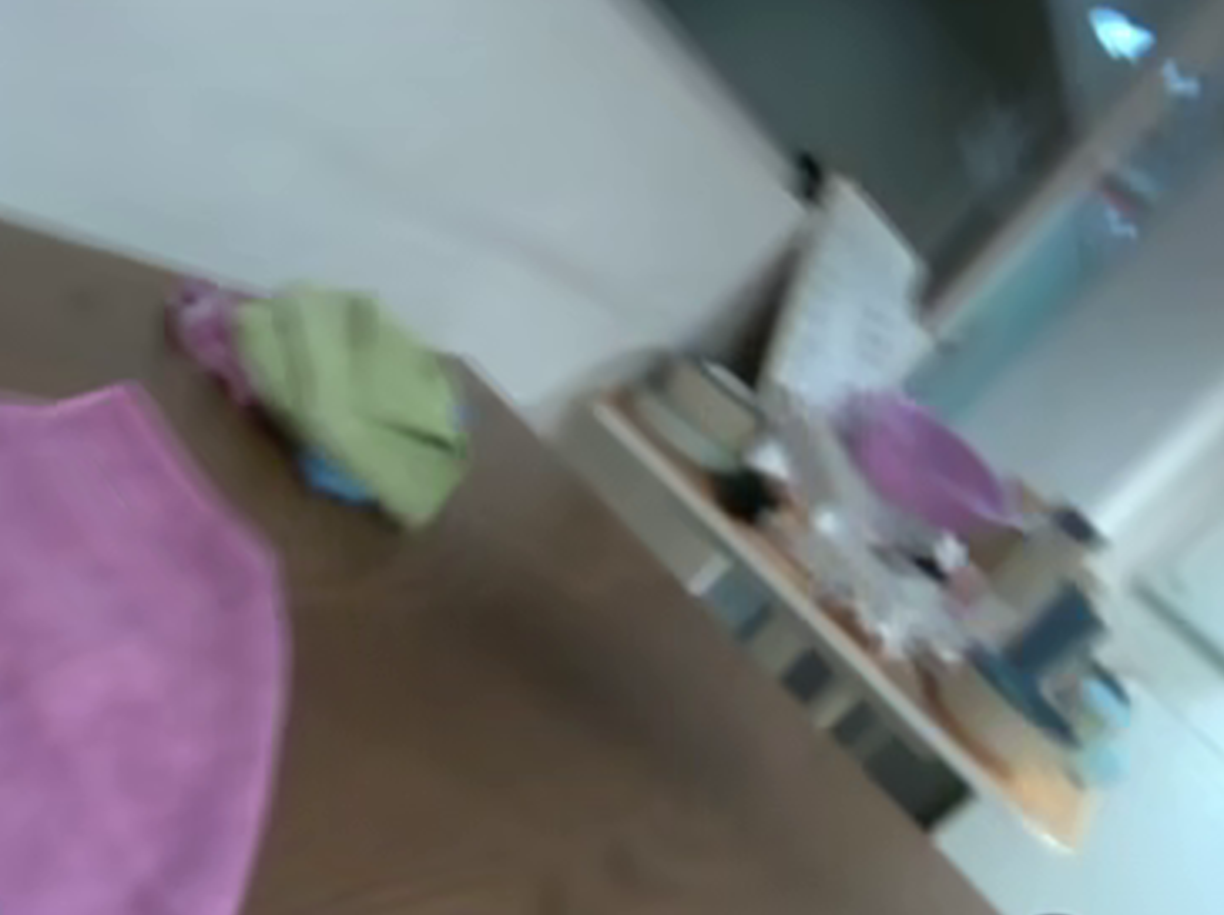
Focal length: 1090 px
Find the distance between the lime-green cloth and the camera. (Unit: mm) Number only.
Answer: 710
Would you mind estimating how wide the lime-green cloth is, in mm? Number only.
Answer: 177
